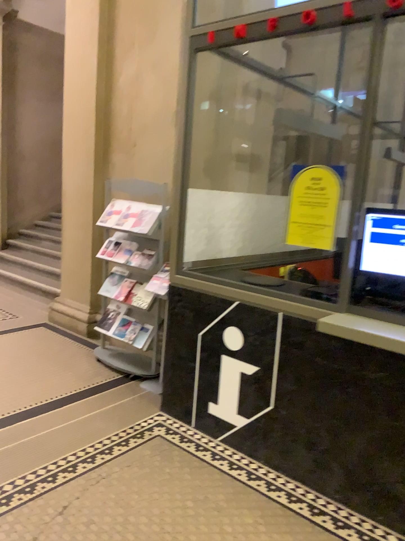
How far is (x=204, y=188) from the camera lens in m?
3.83

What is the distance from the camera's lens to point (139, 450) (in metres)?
2.65

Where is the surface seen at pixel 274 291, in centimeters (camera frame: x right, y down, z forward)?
(42, 16, 259)

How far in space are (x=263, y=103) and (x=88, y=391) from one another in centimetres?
268

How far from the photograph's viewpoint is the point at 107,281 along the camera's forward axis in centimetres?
389

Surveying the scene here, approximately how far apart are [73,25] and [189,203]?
2.69 meters

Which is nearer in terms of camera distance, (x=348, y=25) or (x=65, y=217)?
(x=348, y=25)

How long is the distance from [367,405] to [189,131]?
1.90 metres

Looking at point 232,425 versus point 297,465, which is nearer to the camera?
point 297,465

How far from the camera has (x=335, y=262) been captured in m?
2.28

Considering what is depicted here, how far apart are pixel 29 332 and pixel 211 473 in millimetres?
2786

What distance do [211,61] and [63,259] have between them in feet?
8.23

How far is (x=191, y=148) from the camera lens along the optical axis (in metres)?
3.73

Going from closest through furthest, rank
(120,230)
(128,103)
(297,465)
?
(297,465), (120,230), (128,103)

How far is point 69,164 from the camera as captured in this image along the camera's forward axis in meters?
4.60

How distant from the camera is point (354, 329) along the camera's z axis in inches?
80.0

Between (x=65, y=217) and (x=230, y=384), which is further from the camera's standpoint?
(x=65, y=217)

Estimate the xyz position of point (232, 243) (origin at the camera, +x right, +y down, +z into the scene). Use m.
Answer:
(0.24, -0.17, 3.50)

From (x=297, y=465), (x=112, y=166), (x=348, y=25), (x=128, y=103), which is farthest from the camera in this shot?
(x=112, y=166)

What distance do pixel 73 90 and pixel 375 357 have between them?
388 centimetres

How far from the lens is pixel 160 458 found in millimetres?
2586

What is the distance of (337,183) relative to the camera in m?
2.29

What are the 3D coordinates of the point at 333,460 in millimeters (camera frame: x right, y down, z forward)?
(685, 1020, 2334)
